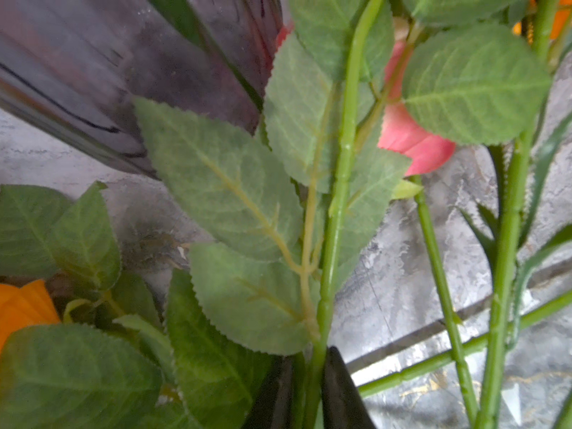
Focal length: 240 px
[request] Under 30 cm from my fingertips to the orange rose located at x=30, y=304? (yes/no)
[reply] Yes.
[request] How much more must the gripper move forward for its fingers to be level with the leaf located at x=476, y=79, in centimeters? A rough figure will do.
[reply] Approximately 2 cm.
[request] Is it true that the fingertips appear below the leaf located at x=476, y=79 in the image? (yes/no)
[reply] Yes.
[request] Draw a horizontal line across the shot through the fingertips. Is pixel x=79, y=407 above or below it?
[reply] Pixel x=79, y=407 appears below the fingertips in the shot.
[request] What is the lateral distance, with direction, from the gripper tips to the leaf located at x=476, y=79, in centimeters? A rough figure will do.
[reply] Just about 5 cm to the right.
